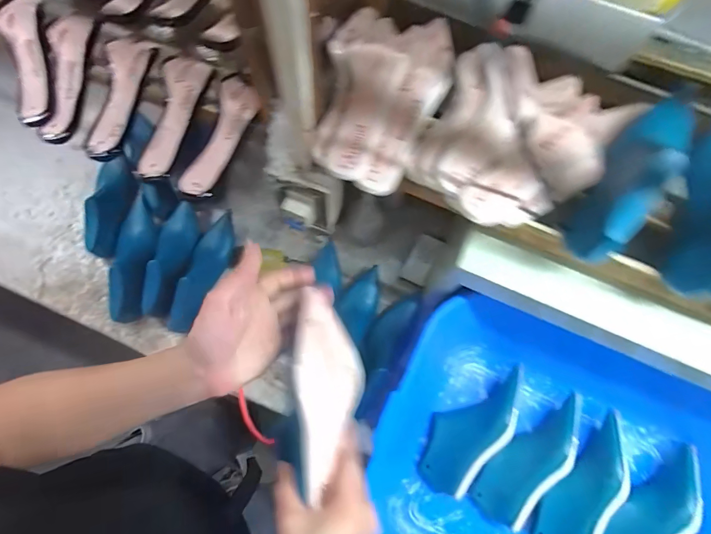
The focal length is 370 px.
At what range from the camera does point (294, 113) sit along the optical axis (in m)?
0.40

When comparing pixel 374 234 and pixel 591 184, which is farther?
pixel 374 234

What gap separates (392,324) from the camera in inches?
27.44

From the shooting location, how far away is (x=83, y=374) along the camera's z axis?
35.9 cm

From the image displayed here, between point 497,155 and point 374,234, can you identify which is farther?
point 374,234

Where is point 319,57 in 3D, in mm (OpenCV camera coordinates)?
(-51, -295, 530)

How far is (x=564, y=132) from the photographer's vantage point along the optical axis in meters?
0.43

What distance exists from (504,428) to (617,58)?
563mm

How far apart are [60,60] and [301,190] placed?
37.3 centimetres

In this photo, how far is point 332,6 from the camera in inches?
22.51

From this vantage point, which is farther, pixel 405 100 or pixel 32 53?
pixel 32 53

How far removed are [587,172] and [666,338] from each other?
35.1 cm

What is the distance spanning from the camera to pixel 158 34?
0.52 m

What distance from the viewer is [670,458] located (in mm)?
643

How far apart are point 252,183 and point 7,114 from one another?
573 millimetres

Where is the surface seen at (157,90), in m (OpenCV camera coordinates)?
(-0.264, -0.233, 0.494)

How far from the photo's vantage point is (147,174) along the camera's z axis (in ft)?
1.52

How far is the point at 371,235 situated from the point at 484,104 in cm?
36.3

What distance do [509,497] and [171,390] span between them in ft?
1.88

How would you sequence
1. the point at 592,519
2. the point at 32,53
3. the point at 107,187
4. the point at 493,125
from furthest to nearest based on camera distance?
the point at 107,187 → the point at 592,519 → the point at 32,53 → the point at 493,125

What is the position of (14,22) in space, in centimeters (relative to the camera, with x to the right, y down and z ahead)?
(-46.5, -33.3, 50.4)

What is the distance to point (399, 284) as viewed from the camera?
0.74 meters

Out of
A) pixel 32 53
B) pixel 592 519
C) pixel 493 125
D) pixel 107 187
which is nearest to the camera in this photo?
pixel 493 125
